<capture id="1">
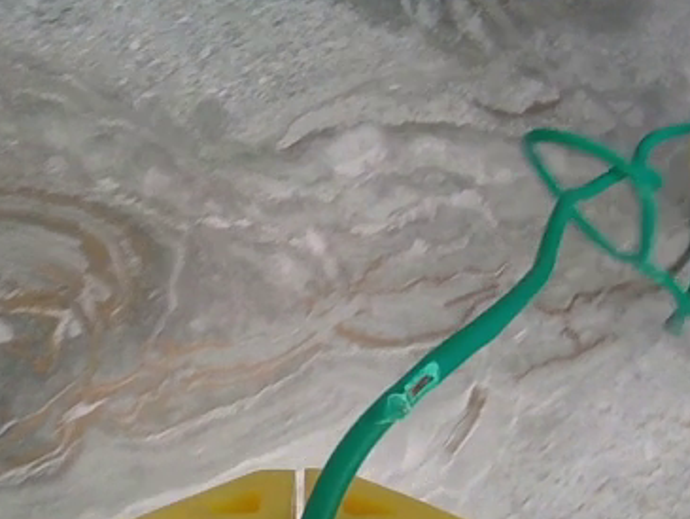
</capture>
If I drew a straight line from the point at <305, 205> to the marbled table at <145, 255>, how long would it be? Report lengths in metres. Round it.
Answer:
The point at <305, 205> and the marbled table at <145, 255> sit about 0.05 m from each other.
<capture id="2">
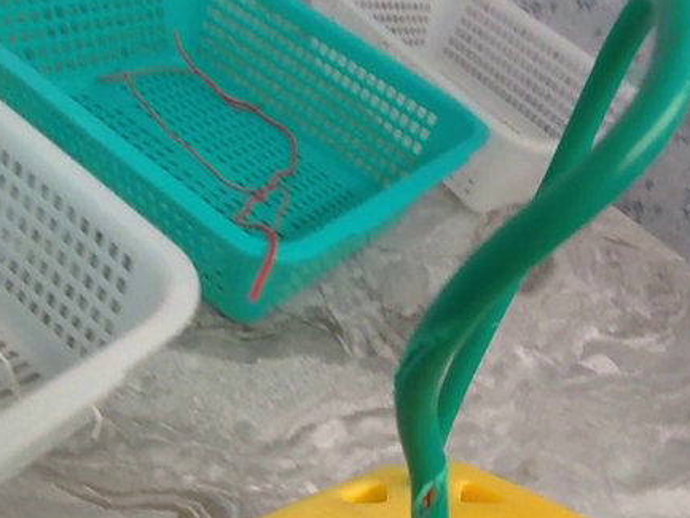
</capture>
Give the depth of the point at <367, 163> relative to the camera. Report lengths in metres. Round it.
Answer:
The distance from the camera to the point at <367, 163> is 0.55 m.
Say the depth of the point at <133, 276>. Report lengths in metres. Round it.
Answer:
The point at <133, 276> has a depth from the camera of 0.31 m.
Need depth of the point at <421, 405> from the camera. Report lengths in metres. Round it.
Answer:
The distance between the lens and the point at <421, 405> is 0.06 m.
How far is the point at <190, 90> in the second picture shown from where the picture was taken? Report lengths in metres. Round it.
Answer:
Relative to the camera, the point at <190, 90> in the second picture shown sits at a depth of 0.59 m.
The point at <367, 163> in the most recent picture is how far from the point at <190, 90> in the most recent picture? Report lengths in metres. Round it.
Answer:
The straight-line distance between the point at <190, 90> in the most recent picture and the point at <367, 163> in the most recent picture is 0.18 m.
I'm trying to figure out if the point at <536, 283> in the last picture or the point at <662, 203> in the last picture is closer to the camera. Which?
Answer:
Measured from the camera, the closer of the point at <536, 283> in the last picture and the point at <662, 203> in the last picture is the point at <536, 283> in the last picture.
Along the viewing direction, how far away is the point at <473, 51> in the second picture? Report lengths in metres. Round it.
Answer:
The camera's distance to the point at <473, 51> in the second picture comes out to 0.76 m.
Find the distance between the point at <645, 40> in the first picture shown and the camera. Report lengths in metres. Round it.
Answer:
From the look of it, the point at <645, 40> in the first picture shown is 0.32 m from the camera.
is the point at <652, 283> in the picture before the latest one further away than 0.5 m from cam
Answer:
no
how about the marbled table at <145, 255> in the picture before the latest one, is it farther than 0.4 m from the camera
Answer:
no
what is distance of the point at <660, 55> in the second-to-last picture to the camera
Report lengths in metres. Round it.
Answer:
The distance from the camera to the point at <660, 55> in the second-to-last picture is 0.32 m.
